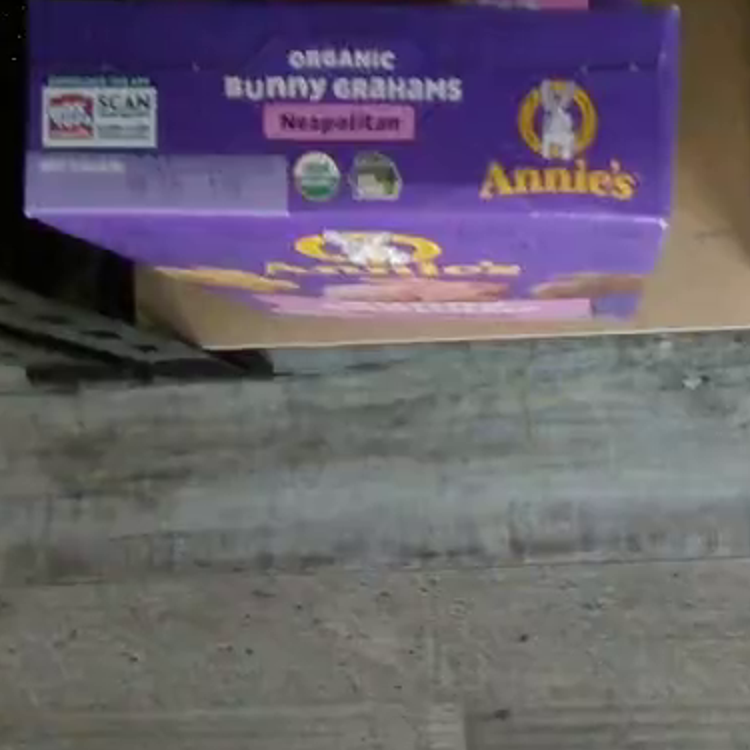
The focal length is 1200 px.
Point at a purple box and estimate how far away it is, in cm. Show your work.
Pixel: (313, 159)
Opposite edges: (29, 155), (671, 166)
Size in pixels = √((671 − 29)² + (166 − 155)²) = 642 px
Real size ≈ 13.5 cm
Depth = focal length × real size ÷ size in pixels = 1200 × 13.5 ÷ 642 = 25.2 cm
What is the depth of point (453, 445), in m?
0.519
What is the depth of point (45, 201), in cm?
25.7
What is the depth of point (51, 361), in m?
0.488
